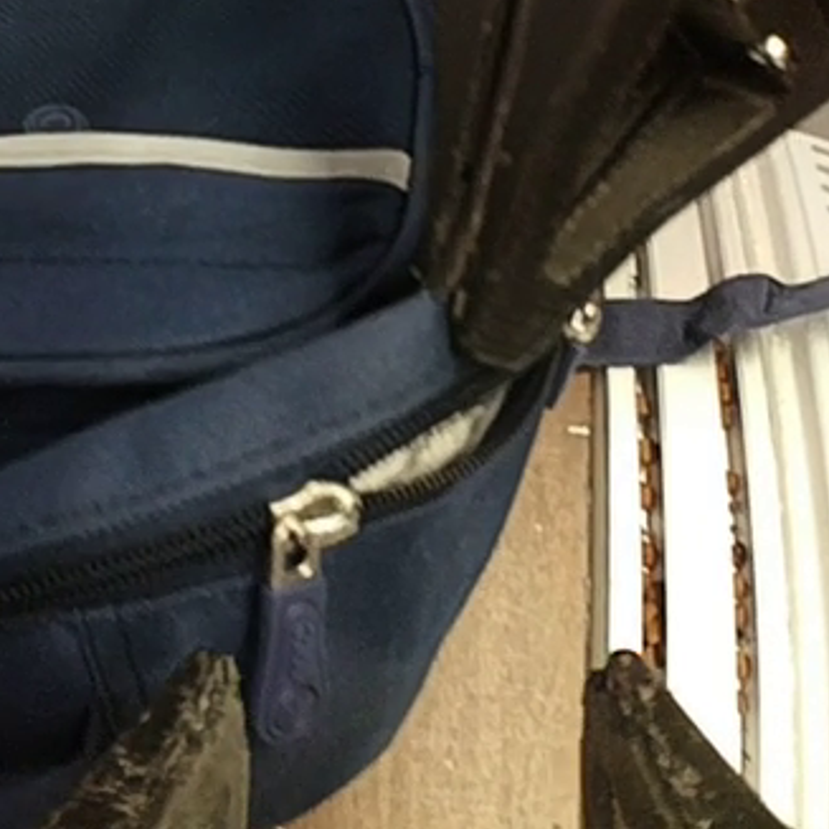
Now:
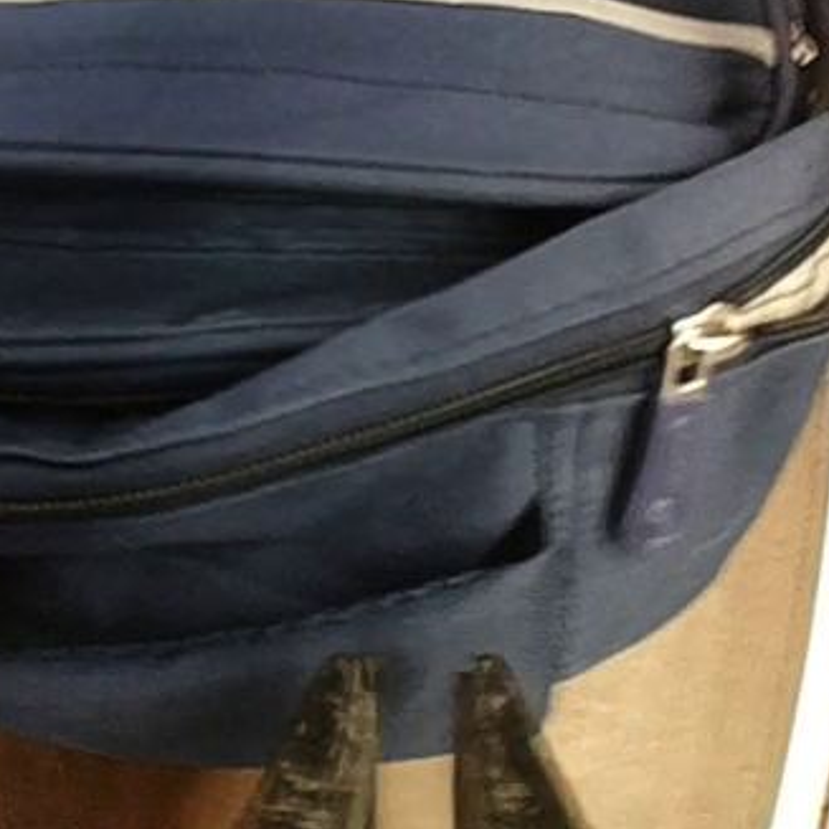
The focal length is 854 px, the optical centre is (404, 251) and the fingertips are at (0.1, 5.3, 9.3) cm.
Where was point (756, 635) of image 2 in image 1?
[544, 704]
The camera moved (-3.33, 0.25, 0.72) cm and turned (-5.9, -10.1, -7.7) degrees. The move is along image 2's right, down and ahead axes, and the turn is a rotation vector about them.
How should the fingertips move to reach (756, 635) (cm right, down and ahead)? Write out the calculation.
In image 1: (544, 704)
Lens distortion: too large to triangulate
Depth by eye ≈ 18.9 cm
Right of the camera ≈ 8.9 cm
Down from the camera ≈ 9.7 cm
From the fingertips = (right, down, depth) - fingertips = (8.9, 9.7, 18.9) - (0.1, 5.3, 9.3) = (8.8, 4.4, 9.6) cm
Between the fingers? no
